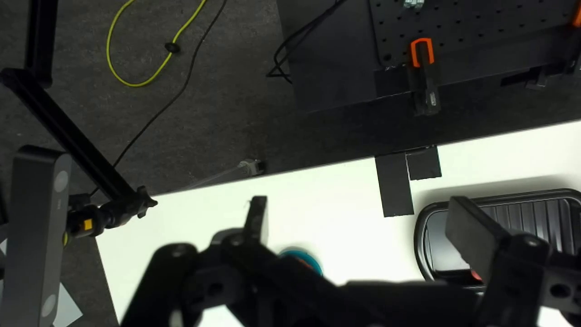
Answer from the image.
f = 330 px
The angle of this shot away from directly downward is 19°.
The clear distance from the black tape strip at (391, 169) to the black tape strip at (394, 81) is 4 inches.
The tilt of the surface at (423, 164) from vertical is 83°.
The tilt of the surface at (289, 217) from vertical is 90°.
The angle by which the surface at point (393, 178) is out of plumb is 86°.
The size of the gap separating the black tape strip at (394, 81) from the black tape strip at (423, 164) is 4 inches.
